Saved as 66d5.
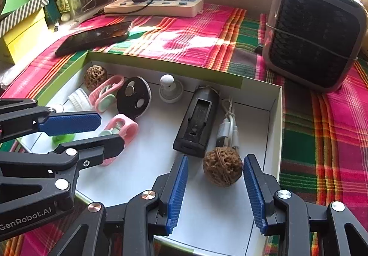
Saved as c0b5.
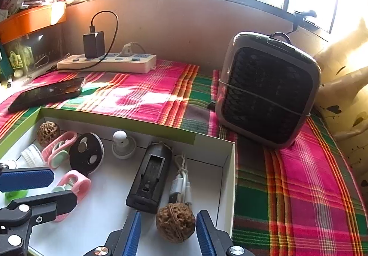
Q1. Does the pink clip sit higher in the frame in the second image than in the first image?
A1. No.

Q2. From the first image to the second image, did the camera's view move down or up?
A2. Up.

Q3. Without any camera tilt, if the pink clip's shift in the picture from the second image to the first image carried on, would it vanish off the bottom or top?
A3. Top.

